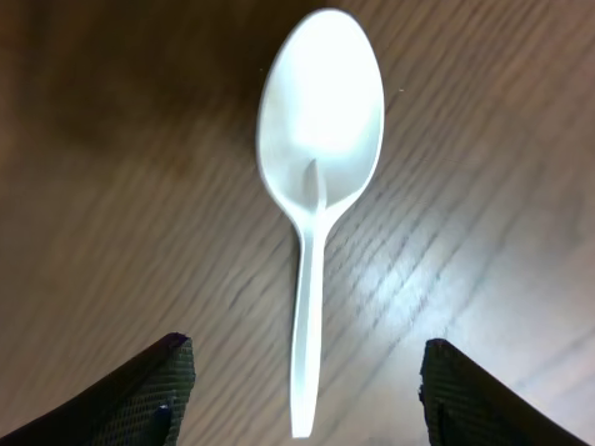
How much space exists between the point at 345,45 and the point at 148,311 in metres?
0.111

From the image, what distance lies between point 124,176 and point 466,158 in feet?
0.364

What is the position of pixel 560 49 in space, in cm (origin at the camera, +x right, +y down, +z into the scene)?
(8.1, -5.4, 12.2)

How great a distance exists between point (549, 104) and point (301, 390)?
13.9 cm

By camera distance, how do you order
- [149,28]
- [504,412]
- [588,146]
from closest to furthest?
1. [504,412]
2. [149,28]
3. [588,146]

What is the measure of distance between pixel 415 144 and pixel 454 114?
0.050 ft

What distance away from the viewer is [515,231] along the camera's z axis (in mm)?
146

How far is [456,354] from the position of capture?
3.36 inches

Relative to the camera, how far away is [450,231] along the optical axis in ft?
0.473

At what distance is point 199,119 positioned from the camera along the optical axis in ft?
0.402

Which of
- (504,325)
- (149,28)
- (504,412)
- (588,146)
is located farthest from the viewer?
(504,325)

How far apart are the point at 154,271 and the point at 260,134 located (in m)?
0.061

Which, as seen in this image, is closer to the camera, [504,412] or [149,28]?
[504,412]

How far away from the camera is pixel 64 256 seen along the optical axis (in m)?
0.136

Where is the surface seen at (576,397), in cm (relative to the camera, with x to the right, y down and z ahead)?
(12.9, 8.1, 18.4)

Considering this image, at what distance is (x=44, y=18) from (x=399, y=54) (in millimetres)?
99

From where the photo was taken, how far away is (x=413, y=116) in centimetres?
12.7

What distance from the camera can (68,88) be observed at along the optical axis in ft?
0.381

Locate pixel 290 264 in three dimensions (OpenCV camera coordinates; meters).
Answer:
(-0.002, 0.015, 0.144)

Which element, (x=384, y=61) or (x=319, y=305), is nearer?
(x=384, y=61)

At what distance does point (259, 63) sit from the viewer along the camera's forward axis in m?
0.118

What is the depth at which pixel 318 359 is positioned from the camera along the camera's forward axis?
6.32 inches

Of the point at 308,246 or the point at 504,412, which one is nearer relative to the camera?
the point at 504,412
